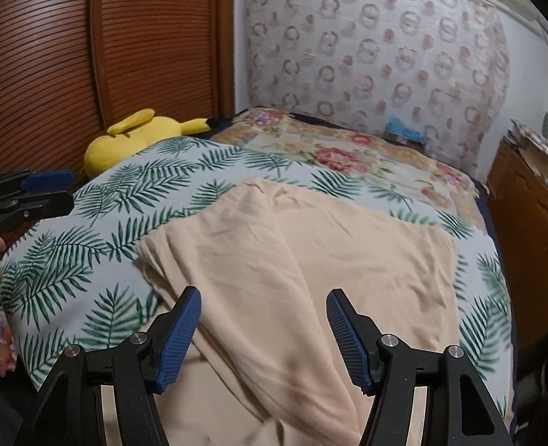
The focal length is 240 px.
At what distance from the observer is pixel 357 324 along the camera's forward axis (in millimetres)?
84

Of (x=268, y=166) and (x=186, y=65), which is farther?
(x=186, y=65)

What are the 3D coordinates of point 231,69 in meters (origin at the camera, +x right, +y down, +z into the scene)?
(-0.363, -1.367, 1.836)

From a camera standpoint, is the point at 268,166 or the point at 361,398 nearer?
the point at 361,398

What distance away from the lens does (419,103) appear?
1.48 meters

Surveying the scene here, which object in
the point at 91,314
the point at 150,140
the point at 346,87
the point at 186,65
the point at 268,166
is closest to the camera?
the point at 91,314

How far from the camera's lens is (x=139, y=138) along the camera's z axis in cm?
69.4

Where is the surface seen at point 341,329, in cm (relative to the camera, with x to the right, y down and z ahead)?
(2.9, 4.4, 9.2)

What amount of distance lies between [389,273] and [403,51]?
6.368 ft

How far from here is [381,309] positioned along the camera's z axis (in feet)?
0.62

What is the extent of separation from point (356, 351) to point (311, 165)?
34.4 centimetres

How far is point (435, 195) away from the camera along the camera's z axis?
0.88 m

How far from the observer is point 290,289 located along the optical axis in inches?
6.96

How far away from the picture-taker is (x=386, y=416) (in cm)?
4.2

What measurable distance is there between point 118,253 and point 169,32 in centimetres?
105.9

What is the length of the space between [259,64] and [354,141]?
131.0cm

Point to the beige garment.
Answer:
[301,265]

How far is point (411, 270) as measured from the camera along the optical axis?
0.712 feet

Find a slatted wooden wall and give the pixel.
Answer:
(73, 64)
